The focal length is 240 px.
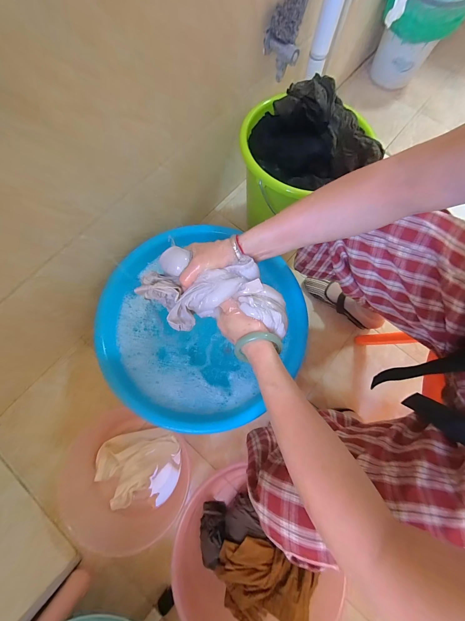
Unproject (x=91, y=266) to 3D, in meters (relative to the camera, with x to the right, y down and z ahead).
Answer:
(-0.332, -0.103, 0.576)

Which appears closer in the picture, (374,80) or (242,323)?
(242,323)

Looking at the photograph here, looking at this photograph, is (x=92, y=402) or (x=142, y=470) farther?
(x=92, y=402)

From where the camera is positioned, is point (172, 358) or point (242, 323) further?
point (172, 358)

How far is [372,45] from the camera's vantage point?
98.8 cm

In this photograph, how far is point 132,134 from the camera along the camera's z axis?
451mm

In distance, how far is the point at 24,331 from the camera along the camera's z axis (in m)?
0.564

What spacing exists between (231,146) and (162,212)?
28.2 cm

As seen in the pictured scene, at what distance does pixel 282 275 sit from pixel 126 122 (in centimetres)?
43.6

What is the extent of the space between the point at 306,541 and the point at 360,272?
36.6 cm

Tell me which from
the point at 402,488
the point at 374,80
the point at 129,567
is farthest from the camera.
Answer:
the point at 374,80

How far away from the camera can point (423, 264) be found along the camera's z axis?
13.90 inches

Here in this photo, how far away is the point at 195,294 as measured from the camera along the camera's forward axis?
34.6 centimetres

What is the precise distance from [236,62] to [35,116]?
17.33 inches

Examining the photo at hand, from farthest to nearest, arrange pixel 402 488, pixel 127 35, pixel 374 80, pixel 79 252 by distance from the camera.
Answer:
pixel 374 80, pixel 79 252, pixel 127 35, pixel 402 488

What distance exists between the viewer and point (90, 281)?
1.963ft

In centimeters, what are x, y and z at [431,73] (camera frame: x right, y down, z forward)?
(85.6, -101.8, 104.9)

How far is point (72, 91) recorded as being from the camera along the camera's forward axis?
341 mm

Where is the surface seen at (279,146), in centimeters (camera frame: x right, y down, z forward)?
(10.2, -35.6, 52.9)

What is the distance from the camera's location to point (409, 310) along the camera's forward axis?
400 mm

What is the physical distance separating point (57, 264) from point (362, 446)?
0.622 metres

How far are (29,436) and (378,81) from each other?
1693 millimetres

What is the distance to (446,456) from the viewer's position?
31.0 cm
